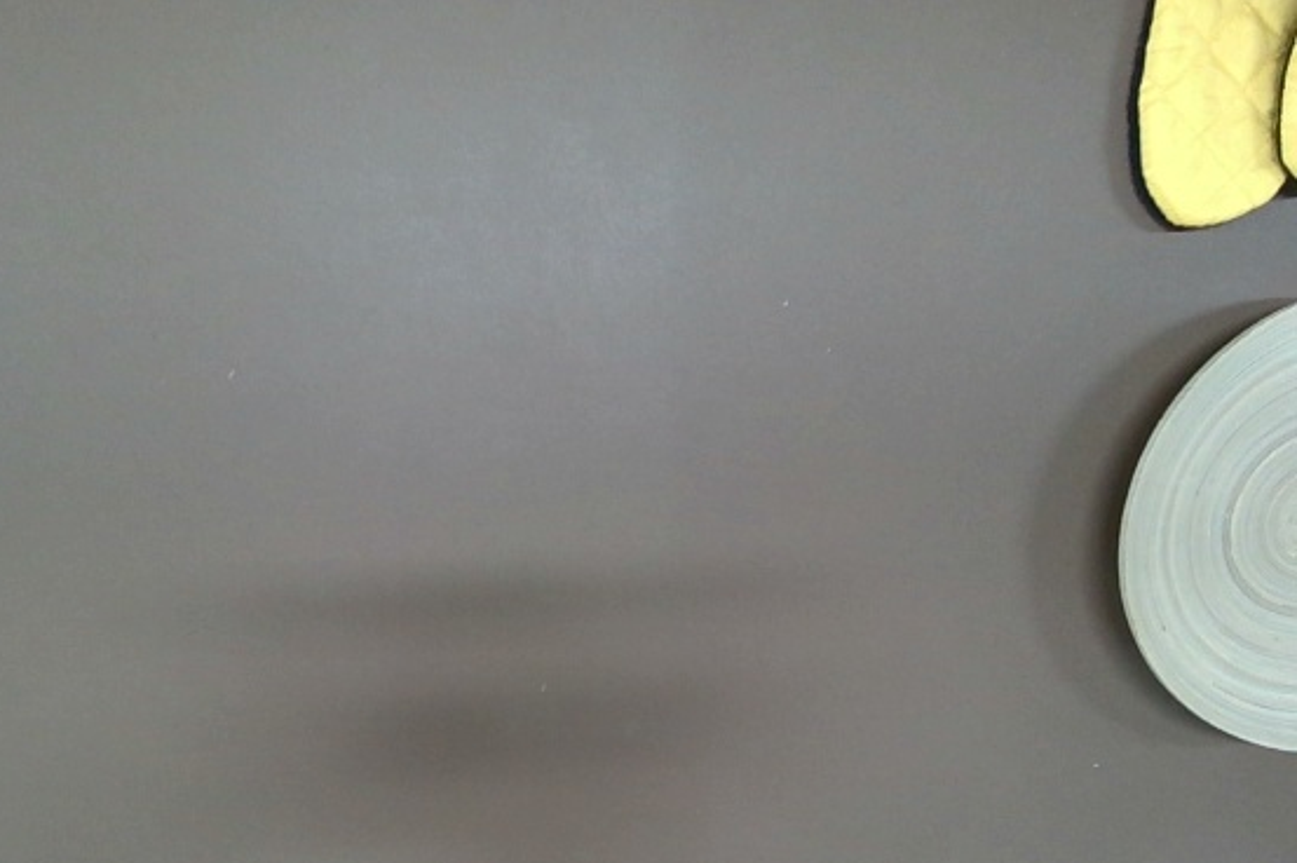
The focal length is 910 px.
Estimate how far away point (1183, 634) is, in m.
0.59
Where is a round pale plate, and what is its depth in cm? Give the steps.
Location: (1211, 507)
Opposite edges: (1207, 364), (1207, 721)
Apparent span = 721 - 364 = 357 px
True span ~ 23.5 cm
Distance = focal length * true span / apparent span = 910 * 23.5 / 357 = 59.9 cm
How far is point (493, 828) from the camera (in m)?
0.62
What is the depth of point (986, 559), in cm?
59.4
